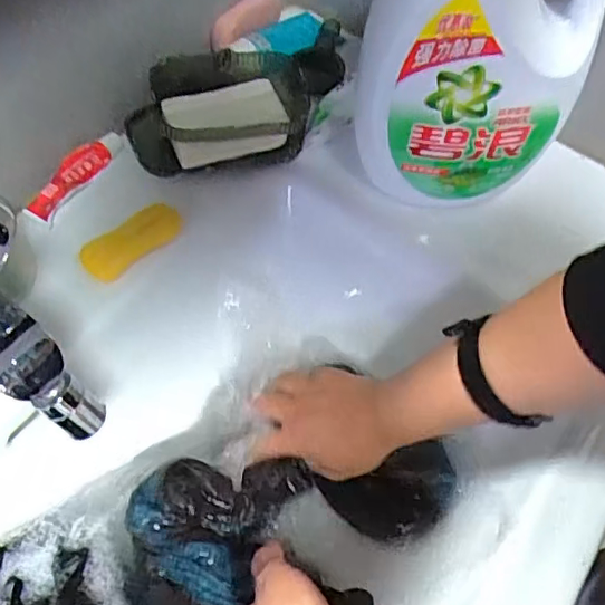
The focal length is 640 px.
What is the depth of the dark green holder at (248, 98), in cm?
58.2
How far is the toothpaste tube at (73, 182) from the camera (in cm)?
55.6
